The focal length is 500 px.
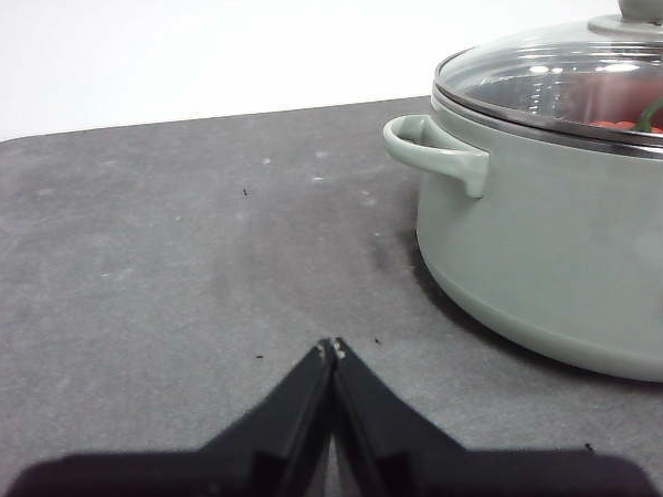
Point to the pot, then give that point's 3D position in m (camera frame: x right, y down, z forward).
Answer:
(555, 242), at (0.105, -0.003, 0.237)

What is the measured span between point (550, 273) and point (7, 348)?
0.328 m

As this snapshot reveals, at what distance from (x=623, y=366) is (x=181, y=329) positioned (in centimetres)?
25.6

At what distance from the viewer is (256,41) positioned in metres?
0.730

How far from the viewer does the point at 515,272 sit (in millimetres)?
257

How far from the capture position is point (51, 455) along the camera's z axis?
0.251 m

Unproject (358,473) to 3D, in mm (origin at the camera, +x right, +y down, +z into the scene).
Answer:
(5, 39, 88)

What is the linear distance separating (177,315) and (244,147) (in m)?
0.339

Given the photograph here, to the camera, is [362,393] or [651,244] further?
[651,244]

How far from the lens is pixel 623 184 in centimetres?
21.0

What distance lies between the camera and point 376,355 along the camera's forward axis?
30.2cm

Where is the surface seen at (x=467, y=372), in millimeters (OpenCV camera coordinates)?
(78, 71, 286)

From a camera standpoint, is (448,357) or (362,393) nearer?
(362,393)

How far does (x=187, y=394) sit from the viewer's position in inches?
11.09

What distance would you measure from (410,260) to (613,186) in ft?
0.622

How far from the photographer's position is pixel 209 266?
15.57 inches

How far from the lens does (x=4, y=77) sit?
2.234ft

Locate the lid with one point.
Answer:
(555,77)

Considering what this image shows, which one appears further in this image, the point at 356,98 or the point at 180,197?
the point at 356,98

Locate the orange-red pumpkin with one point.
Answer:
[624, 125]
